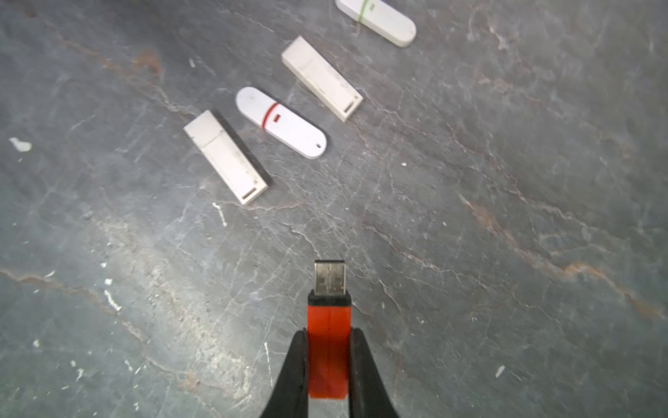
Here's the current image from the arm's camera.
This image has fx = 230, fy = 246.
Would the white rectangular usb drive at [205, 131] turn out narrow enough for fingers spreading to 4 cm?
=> yes
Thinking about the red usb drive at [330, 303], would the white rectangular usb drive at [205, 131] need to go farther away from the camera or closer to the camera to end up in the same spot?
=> closer
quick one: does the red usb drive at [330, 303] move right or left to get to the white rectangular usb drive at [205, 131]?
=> left
